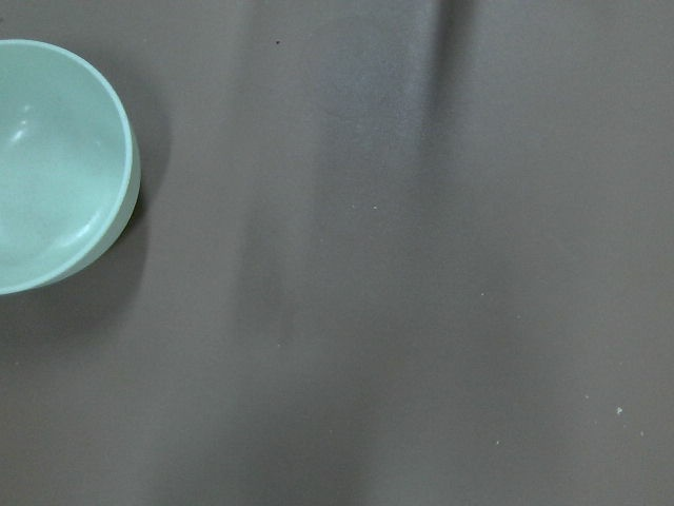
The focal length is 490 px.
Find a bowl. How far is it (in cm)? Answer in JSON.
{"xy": [68, 150], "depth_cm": 30.0}
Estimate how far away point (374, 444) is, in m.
0.278
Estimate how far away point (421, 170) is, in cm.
30.1
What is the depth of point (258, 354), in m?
0.285
